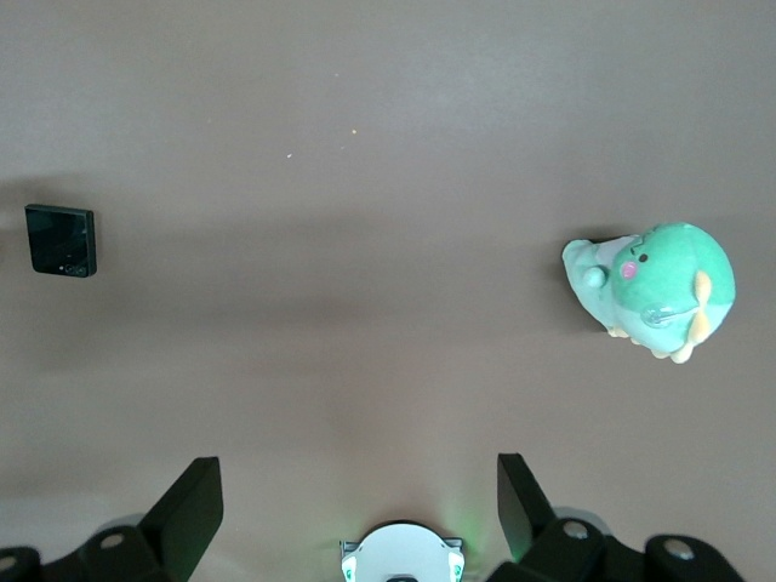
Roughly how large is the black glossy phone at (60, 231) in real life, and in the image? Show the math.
True size ≈ 8.2 cm
Edges: (59, 207), (63, 274)
Size in the image = √((63 - 59)² + (274 - 207)²) = 67 px
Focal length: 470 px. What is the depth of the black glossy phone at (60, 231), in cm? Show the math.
Depth = focal length · true size / size in the image = 470 · 8.2 / 67 = 57.5 cm
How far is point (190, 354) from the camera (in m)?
0.627
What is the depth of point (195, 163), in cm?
55.2
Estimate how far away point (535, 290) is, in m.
0.597
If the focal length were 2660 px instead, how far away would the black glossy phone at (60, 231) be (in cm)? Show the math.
Depth = focal length · true size / size in the image = 2660 · 8.2 / 67 = 325.6 cm
